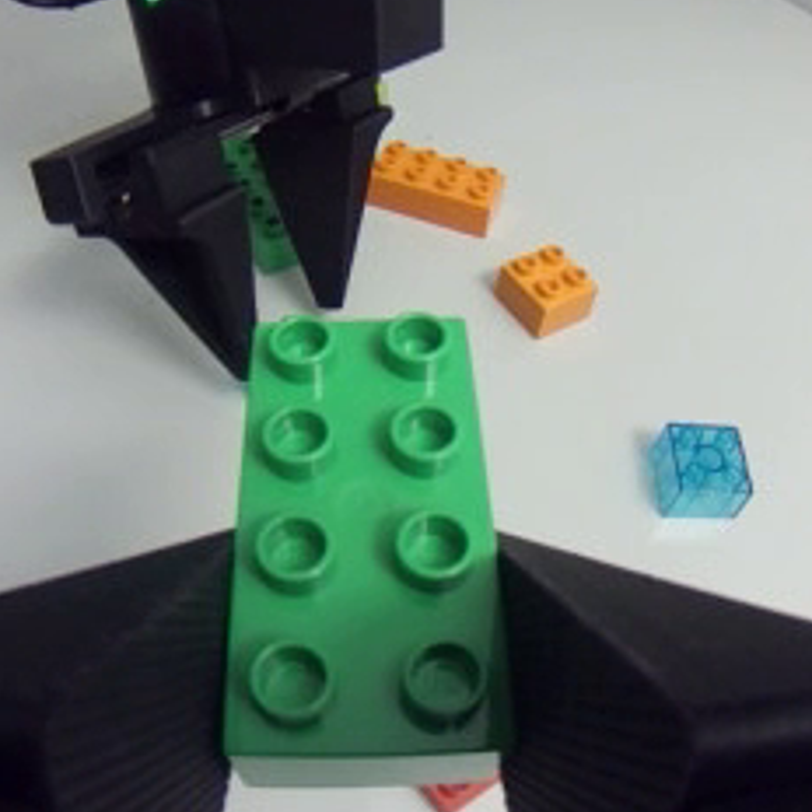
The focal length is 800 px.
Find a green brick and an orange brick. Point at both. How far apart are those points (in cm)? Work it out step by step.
Green brick: pixel (365, 698), depth ≈ 8.7 cm
Orange brick: pixel (544, 288), depth ≈ 32.8 cm
Gap in the image plane ≈ 9.4 cm
Depth gap = 32.8 - 8.7 = 24.1 cm
Distance = √(gap in the image plane² + depth gap²) = √(9.4² + 24.1²) = 25.9 cm
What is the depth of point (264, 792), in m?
0.21
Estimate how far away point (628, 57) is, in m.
0.54
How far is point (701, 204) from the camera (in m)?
0.42
